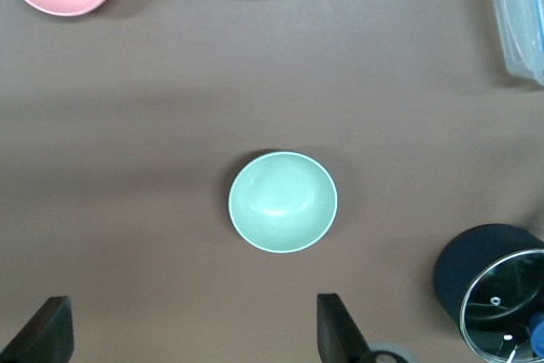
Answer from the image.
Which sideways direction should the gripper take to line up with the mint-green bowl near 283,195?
right
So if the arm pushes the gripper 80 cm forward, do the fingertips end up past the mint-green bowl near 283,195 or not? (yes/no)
yes
